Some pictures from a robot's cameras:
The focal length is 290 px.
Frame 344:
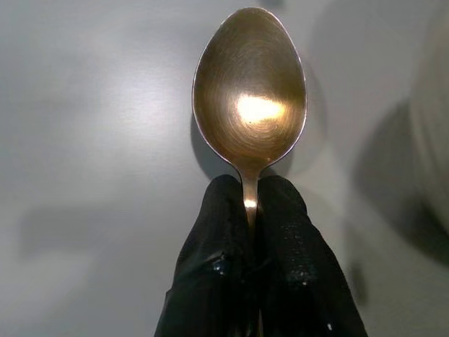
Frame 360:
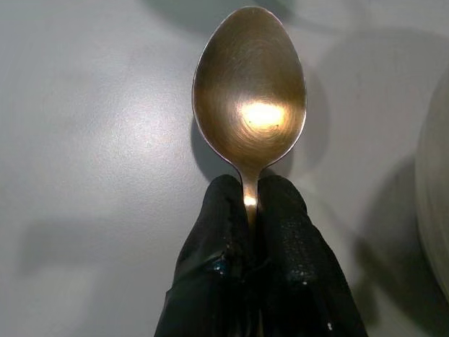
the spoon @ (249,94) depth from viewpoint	0.108 metres
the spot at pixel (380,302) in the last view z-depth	0.110 metres
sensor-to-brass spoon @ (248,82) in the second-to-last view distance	0.108 metres
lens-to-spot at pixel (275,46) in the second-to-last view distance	0.110 metres
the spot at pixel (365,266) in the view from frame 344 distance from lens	0.116 metres
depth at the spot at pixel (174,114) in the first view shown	0.121 metres
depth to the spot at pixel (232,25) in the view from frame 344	0.109 metres
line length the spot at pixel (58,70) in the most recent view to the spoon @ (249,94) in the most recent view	0.085 metres
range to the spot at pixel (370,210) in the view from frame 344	0.120 metres
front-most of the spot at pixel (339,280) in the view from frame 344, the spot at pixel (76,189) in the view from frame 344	the spot at pixel (339,280) in the view from frame 344
